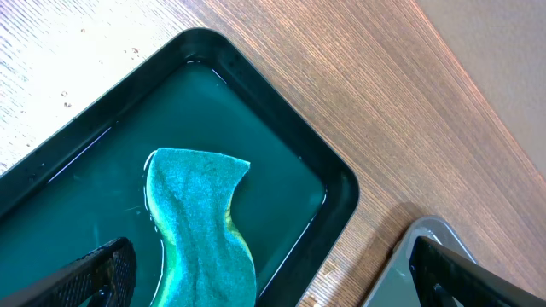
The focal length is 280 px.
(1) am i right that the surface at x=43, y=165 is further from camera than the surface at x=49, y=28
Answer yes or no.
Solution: no
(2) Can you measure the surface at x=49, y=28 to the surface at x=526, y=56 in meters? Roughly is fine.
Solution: 0.48m
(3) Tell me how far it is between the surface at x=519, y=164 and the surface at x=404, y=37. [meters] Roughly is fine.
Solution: 0.27m
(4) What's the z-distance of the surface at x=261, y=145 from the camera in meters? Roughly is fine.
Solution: 0.24m
